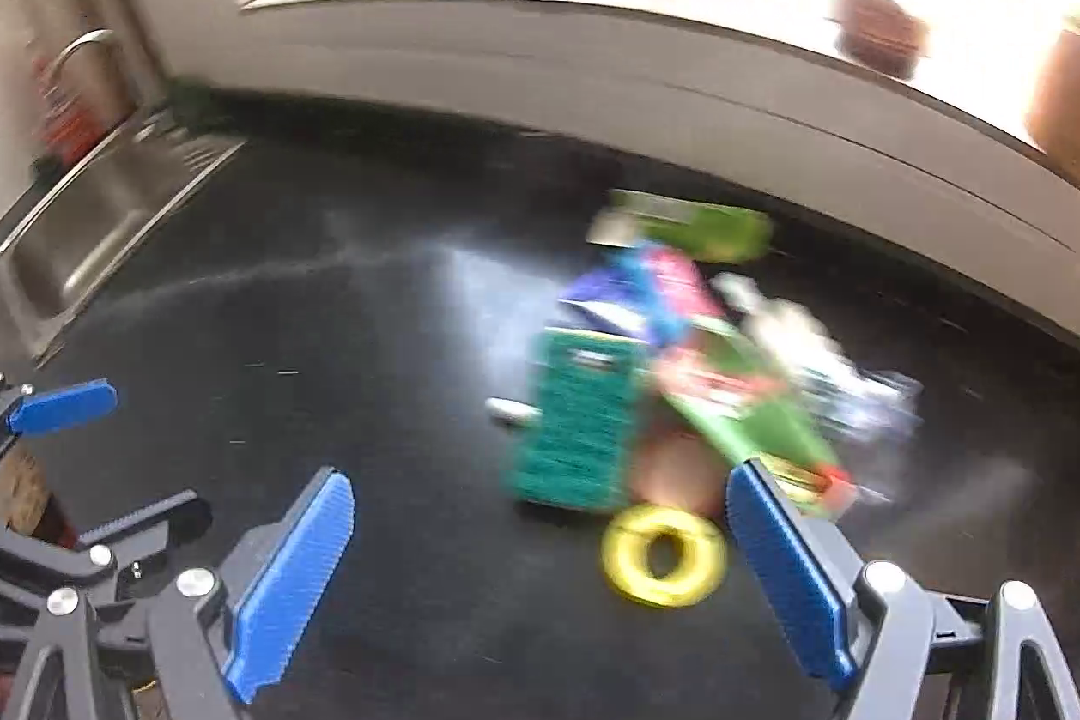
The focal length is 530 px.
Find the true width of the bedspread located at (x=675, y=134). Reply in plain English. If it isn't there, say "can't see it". can't see it
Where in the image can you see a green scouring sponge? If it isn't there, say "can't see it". (x=583, y=426)
